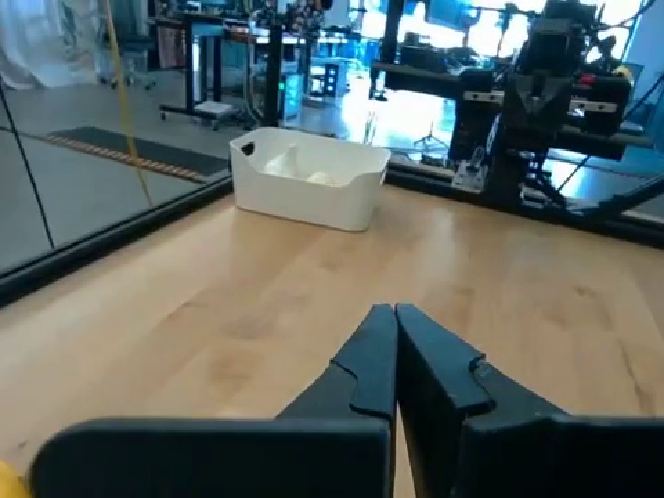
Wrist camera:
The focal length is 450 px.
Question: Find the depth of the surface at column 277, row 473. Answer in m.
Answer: 0.036 metres

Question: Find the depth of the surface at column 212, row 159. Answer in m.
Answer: 3.370 metres

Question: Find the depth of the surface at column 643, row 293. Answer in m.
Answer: 0.498 metres

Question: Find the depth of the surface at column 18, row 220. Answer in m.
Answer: 2.236 metres

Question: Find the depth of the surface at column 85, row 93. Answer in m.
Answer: 4.759 metres

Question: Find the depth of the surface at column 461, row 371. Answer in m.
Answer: 0.069 metres

